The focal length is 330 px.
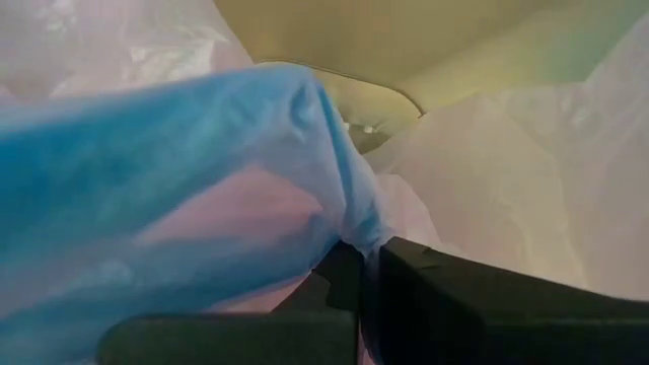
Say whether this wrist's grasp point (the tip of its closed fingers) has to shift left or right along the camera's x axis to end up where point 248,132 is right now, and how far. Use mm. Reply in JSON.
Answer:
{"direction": "left", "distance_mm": 45}

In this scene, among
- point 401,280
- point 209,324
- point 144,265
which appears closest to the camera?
point 209,324

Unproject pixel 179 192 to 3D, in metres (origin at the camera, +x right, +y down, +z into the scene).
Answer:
(-0.066, 0.004, 0.148)

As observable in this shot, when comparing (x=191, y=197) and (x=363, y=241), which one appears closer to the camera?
(x=363, y=241)

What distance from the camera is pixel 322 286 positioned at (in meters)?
0.067

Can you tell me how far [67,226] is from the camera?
141 millimetres

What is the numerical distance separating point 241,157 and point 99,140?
6.3 cm

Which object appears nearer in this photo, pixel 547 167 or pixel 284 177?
pixel 284 177

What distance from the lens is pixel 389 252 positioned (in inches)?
3.19

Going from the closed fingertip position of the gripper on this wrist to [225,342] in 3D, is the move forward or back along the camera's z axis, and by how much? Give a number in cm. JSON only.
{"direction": "back", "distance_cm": 7.4}

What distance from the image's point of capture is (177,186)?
0.485 ft

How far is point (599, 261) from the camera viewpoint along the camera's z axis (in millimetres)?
261

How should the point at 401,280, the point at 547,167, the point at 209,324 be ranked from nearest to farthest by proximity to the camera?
the point at 209,324 → the point at 401,280 → the point at 547,167

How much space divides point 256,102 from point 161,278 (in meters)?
0.085

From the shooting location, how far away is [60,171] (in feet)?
0.467

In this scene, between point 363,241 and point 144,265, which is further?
point 144,265

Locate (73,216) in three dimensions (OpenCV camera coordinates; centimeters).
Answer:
(-11.1, 1.4, 14.3)

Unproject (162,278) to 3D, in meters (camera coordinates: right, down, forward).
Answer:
(-0.068, 0.039, 0.137)

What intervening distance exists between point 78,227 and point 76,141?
0.038 meters

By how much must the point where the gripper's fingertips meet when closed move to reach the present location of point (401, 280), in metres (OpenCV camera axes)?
(0.005, 0.002, -0.040)

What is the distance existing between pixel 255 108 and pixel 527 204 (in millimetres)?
234

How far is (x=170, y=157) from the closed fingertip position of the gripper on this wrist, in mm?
94

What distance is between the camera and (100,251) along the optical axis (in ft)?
0.458

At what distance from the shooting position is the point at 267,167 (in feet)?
0.475

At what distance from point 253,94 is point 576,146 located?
0.912 feet

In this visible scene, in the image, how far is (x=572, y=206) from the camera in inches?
10.74

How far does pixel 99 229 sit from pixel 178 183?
3.9cm
